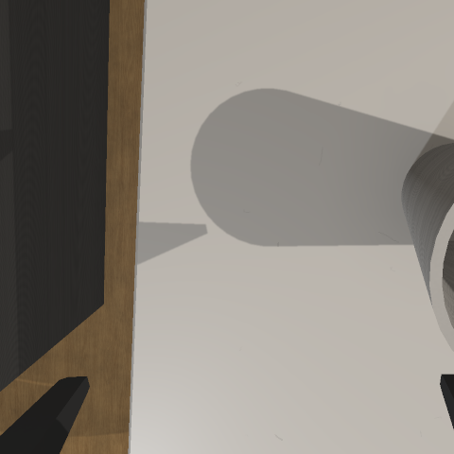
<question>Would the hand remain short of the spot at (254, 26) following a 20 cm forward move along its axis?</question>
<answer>No.</answer>
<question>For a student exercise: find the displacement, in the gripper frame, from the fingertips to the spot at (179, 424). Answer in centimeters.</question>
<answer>left by 5.7, down by 12.5, forward by 10.0</answer>
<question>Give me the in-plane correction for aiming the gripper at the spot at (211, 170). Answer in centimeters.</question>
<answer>left by 3.4, up by 1.4</answer>
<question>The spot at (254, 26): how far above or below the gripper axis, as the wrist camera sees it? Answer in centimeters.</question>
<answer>up by 7.8</answer>
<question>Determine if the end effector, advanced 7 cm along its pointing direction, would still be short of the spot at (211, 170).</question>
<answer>Yes.</answer>
